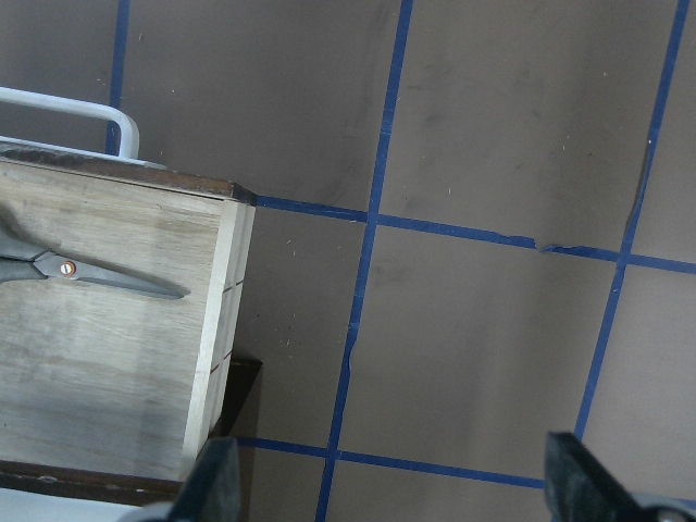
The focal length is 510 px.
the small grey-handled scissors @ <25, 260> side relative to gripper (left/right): Left.
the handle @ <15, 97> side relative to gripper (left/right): Left.
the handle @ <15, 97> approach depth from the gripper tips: 17 centimetres.
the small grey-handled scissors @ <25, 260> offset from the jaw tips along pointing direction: 19 centimetres.
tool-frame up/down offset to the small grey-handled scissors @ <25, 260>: 4 centimetres up.
